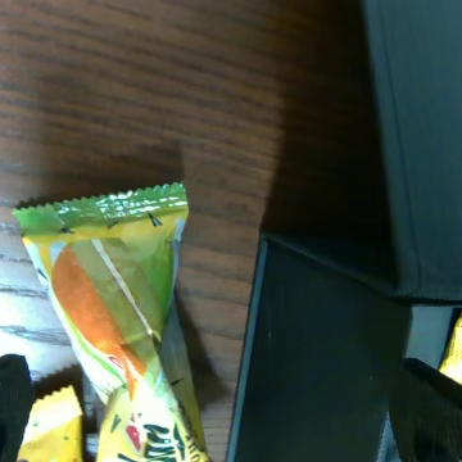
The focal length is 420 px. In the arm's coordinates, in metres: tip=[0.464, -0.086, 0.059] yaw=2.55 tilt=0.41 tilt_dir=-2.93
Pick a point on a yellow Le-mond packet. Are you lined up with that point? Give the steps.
Yellow Le-mond packet: at (51, 443)
Where the gripper would land: (169, 318)
Offset right in the image ≈ -0.038 m
Offset up in the image ≈ -0.049 m
Image right, in the arm's axes = (cos(yaw), sin(yaw)) = (cos(2.55), sin(2.55)) = (-0.830, 0.558)
Image up, in the arm's axes = (-sin(yaw), cos(yaw)) = (-0.558, -0.830)
Move = offset right · image right + offset up · image up = -0.038 · (-0.830, 0.558) + (-0.049) · (-0.558, -0.830) = (0.059, 0.019) m
New position = tip + move = (0.464, -0.086) + (0.059, 0.019) = (0.523, -0.067) m
Distance to move = √(0.059² + 0.019²) = 0.062 m
Lined up (within 0.02 m)? 0.062 ≥ 0.02, so no
